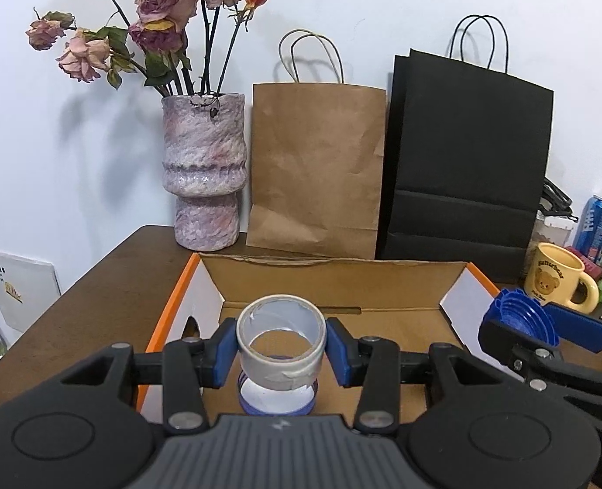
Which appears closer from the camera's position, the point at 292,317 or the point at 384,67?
the point at 292,317

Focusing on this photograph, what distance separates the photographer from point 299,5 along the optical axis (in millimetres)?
433

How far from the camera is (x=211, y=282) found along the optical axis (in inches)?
14.00

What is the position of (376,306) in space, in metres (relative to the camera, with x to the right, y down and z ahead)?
(0.094, 0.076, 0.392)

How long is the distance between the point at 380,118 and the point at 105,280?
46.9 cm

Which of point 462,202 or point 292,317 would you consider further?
point 462,202

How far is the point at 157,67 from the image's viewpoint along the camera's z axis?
38.6 cm

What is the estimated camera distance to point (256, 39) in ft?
1.52

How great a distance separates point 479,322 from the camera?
1.052 feet

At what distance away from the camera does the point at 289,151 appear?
0.49 meters

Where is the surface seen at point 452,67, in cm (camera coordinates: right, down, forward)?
(21.6, -24.5, 37.1)

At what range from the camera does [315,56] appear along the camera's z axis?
0.47m

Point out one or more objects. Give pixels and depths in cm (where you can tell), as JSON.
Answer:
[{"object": "brown paper bag", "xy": [317, 172], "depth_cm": 48.4}, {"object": "plain white wall", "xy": [371, 5], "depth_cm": 42.3}, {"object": "blue-rimmed white ring", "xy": [277, 399]}, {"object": "open cardboard box", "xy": [327, 273], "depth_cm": 36.8}, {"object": "white carton", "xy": [17, 285], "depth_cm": 73.2}, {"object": "dark brown wooden table", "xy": [110, 285], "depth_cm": 39.2}]

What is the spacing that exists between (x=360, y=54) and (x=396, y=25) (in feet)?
0.28

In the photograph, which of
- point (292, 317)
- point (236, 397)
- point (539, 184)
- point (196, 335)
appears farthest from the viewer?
point (539, 184)

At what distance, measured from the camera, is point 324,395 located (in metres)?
0.27

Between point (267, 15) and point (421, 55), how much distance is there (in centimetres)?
26.1

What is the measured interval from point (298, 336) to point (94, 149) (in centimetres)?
56.4
